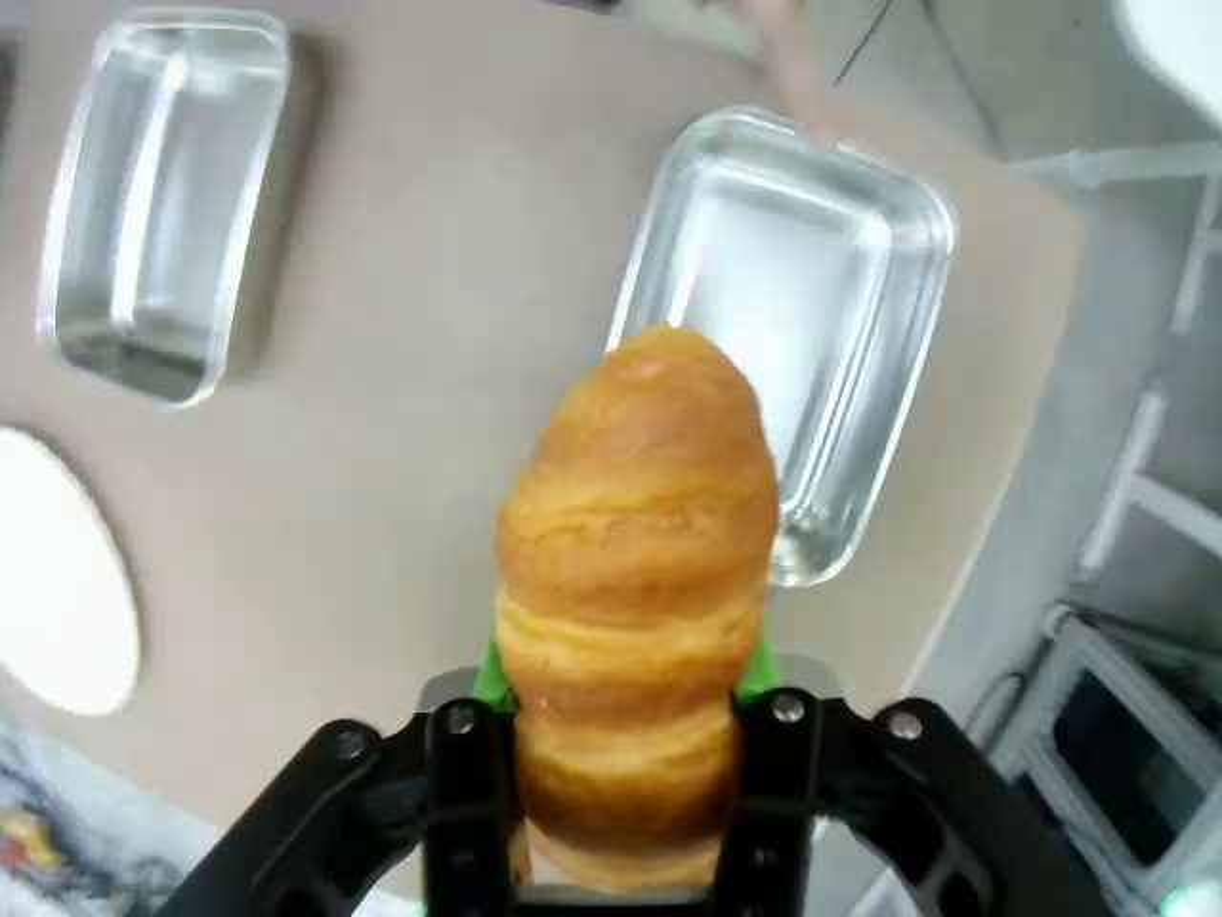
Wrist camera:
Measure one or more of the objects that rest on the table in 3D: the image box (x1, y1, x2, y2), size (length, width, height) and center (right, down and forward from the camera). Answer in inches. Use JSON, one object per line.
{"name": "silver metal tray", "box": [36, 8, 302, 407], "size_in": [7.6, 5.5, 2.2], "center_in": [-8.6, -5.1, 11.2]}

